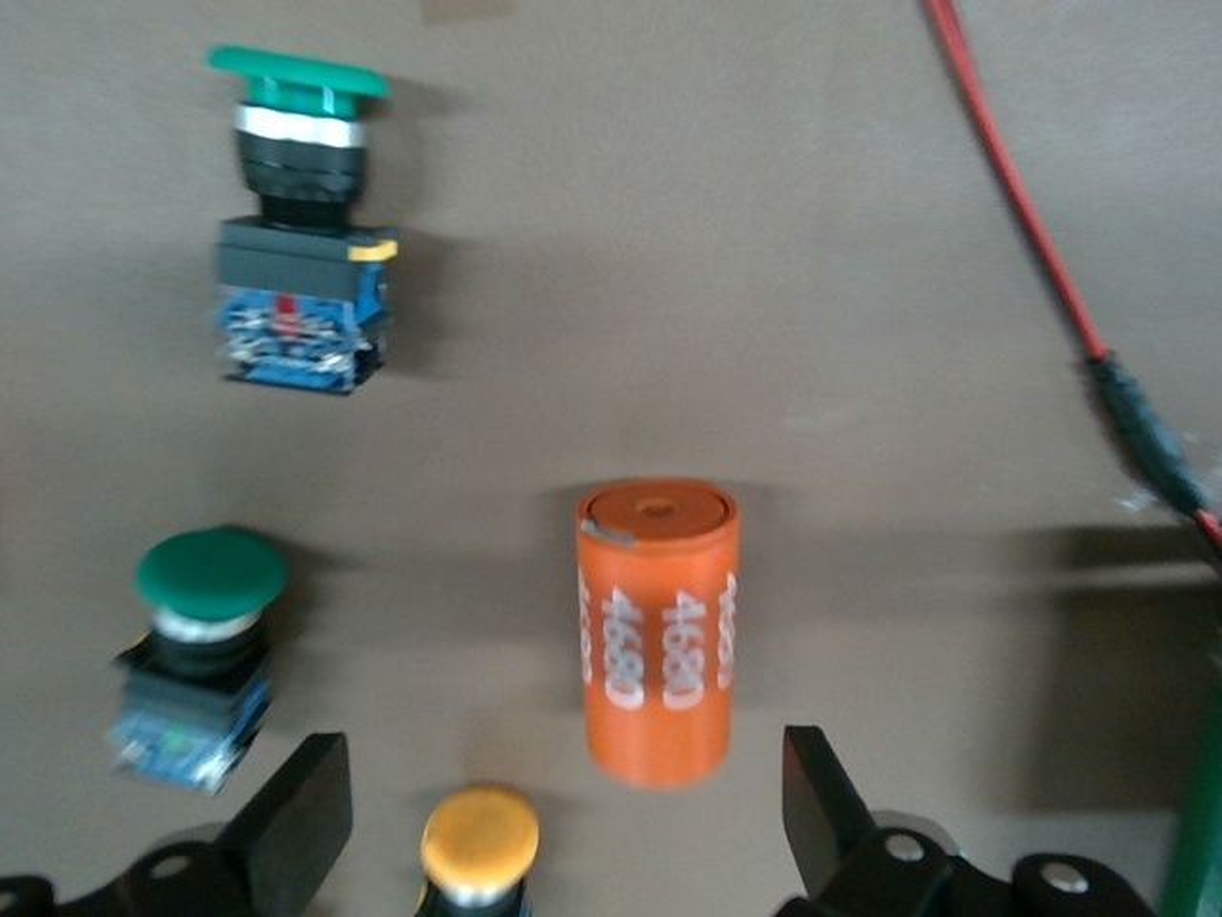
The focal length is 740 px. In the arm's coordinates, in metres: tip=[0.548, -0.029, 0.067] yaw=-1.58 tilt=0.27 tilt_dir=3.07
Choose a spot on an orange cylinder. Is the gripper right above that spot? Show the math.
Orange cylinder: pixel (655, 535)
Going straight down, the gripper lands at: (581, 638)
Error right in the image ≈ 0.021 m
Error up in the image ≈ 0.032 m
Image right, in the arm's axes = (cos(yaw), sin(yaw)) = (cos(-1.58), sin(-1.58)) = (-0.009, -1.000)
Image up, in the arm's axes = (-sin(yaw), cos(yaw)) = (1.000, -0.009)
Move = error right · image right + error up · image up = 0.021 · (-0.009, -1.000) + 0.032 · (1.000, -0.009) = (0.032, -0.021) m
Goal = tip + move = (0.548, -0.029) + (0.032, -0.021) = (0.580, -0.050) m
Distance to move = √(0.032² + (-0.021)²) = 0.038 m
Lined up (within 0.02 m)? 0.038 ≥ 0.02, so no
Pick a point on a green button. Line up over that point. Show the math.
Green button: pixel (214, 574)
Going straight down, the gripper lands at: (581, 638)
Error right in the image ≈ -0.108 m
Error up in the image ≈ 0.013 m
Image right, in the arm's axes = (cos(yaw), sin(yaw)) = (cos(-1.58), sin(-1.58)) = (-0.009, -1.000)
Image up, in the arm's axes = (-sin(yaw), cos(yaw)) = (1.000, -0.009)
Move = error right · image right + error up · image up = -0.108 · (-0.009, -1.000) + 0.013 · (1.000, -0.009) = (0.014, 0.108) m
Goal = tip + move = (0.548, -0.029) + (0.014, 0.108) = (0.562, 0.079) m
Distance to move = √(0.014² + 0.108²) = 0.109 m
Lined up to begin with (within 0.02 m)? 0.109 ≥ 0.02, so no
